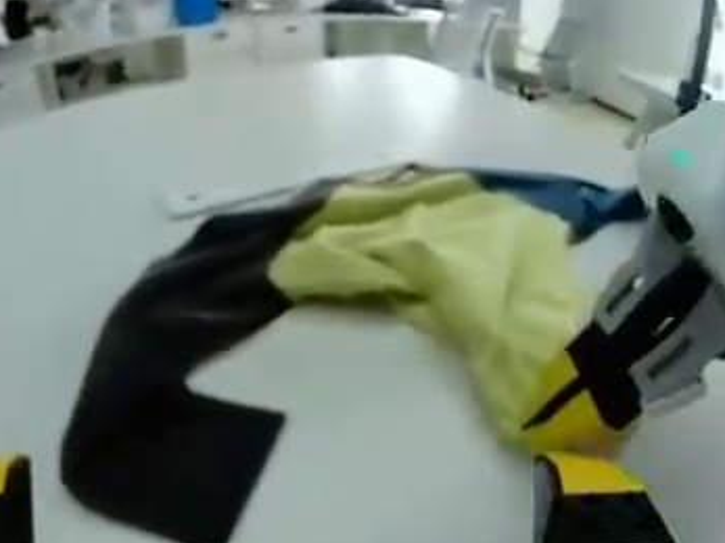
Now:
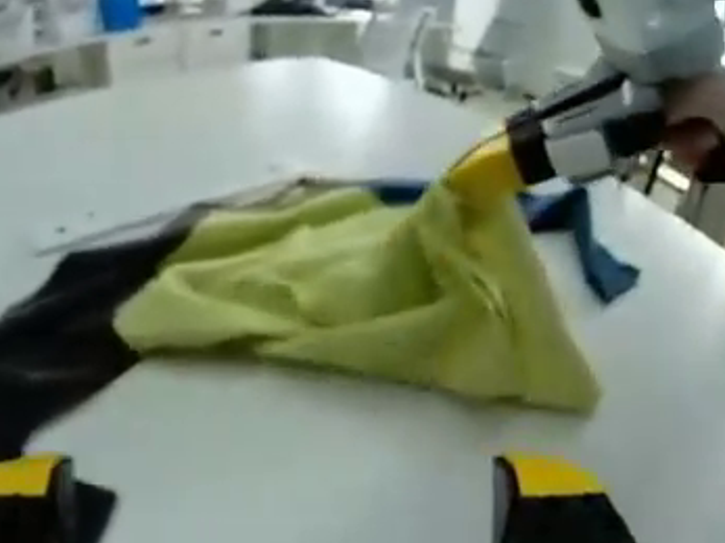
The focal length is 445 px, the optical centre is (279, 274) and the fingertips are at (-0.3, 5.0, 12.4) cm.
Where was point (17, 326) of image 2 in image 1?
[170, 278]
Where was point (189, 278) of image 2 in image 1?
[332, 239]
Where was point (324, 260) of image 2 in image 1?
[444, 232]
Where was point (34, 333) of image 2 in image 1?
[185, 285]
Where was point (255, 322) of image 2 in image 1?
[394, 279]
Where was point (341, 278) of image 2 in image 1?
[461, 248]
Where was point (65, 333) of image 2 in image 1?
[219, 283]
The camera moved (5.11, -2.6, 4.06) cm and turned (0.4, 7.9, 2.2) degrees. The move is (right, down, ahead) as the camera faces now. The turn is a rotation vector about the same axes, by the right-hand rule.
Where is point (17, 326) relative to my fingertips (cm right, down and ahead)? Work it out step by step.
Match in image 1: (170, 278)
Lens distortion: too large to triangulate
Depth ≈ 24.6 cm
Right of the camera ≈ -16.7 cm
Down from the camera ≈ 3.4 cm
Offset = (right, down, depth) - fingertips = (-16.7, 3.4, 24.6) - (-0.3, 5.0, 12.4) = (-16.4, -1.6, 12.2) cm
Would closing now pinch that exact spot? no
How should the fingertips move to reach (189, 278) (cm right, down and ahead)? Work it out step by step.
Match in image 1: (332, 239)
Lens distortion: small
With the camera's turn undone = (332, 239) rotated by (-0.4, -7.9, -2.2) degrees = (269, 242)
Disparity in x = 269 - 189 = 80 px
Pixels from centre = 269 - 279 = -10 px
Depth = (focal length * move right - pixels from centre * move ahead) / disparity = (445 * 5.11 - (-10) * 4.06) / 80 = (2273.95 - (-40.6)) / 80 = 2314.55 / 80 = 28.9 cm
Right of the camera ≈ -6.0 cm
Down from the camera ≈ 0.3 cm
Offset = (right, down, depth) - fingertips = (-6.0, 0.3, 28.9) - (-0.3, 5.0, 12.4) = (-5.7, -4.7, 16.5) cm
Would closing now pinch that exact spot? no
